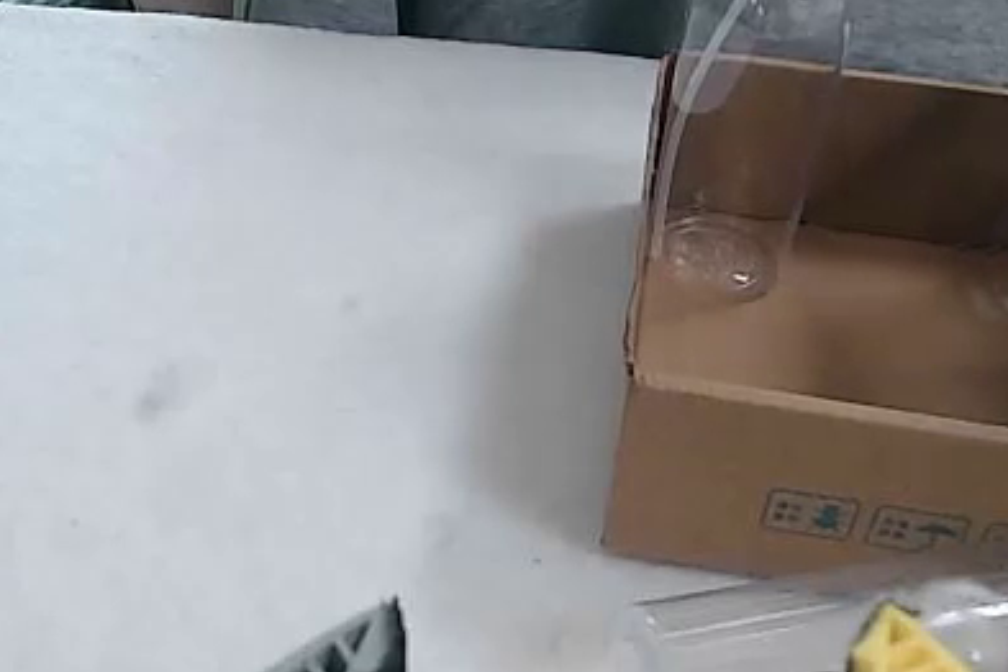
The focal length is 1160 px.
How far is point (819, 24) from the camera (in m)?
0.317
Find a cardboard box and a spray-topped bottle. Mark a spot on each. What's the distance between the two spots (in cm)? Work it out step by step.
Cardboard box: pixel (857, 462), depth ≈ 25.5 cm
Spray-topped bottle: pixel (768, 26), depth ≈ 31.4 cm
Offset across the image ≈ 11.5 cm
Depth offset = 31.4 − 25.5 = 5.9 cm
Distance = √(offset across the image² + depth offset²) = √(11.5² + 5.9²) = 12.9 cm
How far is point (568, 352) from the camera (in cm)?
34.6
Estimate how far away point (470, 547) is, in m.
0.295
